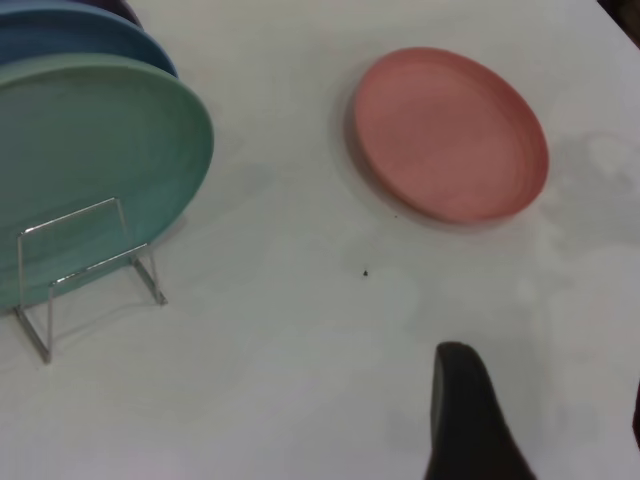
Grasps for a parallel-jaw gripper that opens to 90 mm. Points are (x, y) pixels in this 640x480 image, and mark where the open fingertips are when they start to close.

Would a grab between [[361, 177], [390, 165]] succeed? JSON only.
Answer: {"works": true}

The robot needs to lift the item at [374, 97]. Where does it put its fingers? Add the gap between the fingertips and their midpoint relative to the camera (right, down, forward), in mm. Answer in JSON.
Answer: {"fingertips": [[498, 154], [558, 167]], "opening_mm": 69, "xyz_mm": [205, -87, 624]}

